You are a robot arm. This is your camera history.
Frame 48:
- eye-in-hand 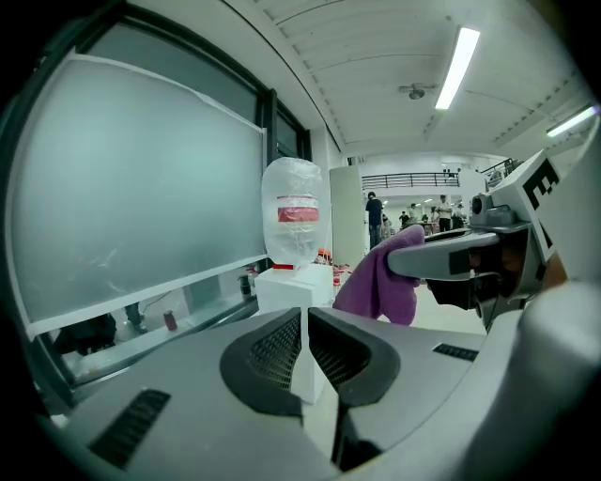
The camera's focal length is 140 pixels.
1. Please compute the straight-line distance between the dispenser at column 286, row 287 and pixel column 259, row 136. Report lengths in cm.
about 133.2 cm
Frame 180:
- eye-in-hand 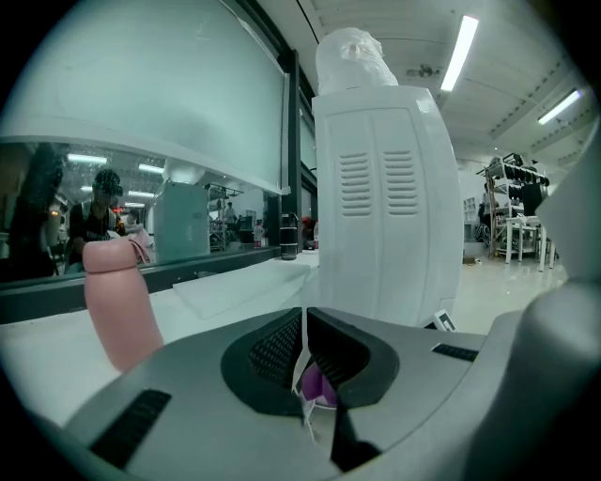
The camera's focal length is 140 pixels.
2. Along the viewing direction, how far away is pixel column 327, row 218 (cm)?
about 25.7 cm
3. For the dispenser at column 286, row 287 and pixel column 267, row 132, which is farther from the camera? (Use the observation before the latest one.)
pixel column 267, row 132
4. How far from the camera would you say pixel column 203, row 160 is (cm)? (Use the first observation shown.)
about 70.2 cm
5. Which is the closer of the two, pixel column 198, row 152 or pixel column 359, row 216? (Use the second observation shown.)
pixel column 359, row 216
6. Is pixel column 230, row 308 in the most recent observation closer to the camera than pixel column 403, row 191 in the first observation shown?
yes
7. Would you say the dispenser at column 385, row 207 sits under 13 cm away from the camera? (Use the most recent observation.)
no
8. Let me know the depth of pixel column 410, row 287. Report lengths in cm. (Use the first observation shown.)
about 11.4 cm
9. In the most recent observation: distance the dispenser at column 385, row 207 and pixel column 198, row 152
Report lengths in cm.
about 59.5 cm
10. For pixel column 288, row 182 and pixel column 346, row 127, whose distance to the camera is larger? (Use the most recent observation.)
pixel column 288, row 182
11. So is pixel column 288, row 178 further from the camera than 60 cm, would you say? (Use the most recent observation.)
yes
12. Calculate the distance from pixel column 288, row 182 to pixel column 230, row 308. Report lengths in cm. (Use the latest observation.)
about 85.3 cm
